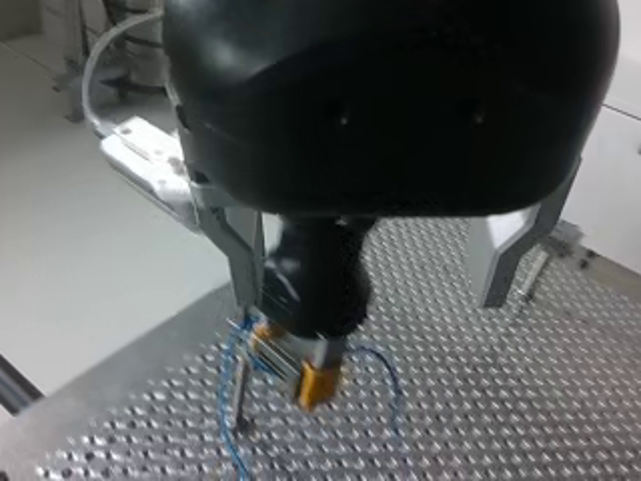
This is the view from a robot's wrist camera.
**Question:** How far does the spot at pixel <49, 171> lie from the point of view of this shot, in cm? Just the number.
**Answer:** 192.7

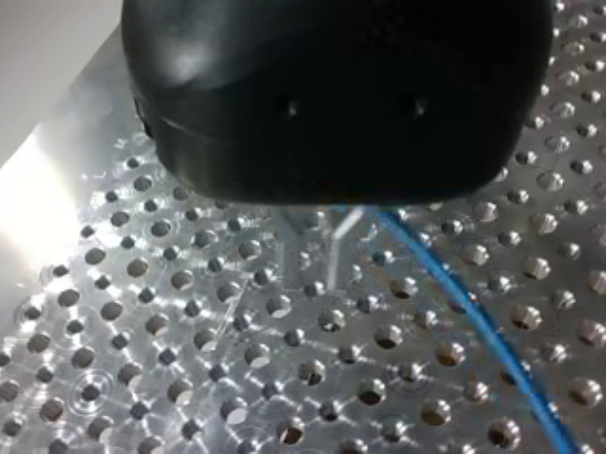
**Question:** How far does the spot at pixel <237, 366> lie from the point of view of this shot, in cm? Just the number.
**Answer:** 19.6

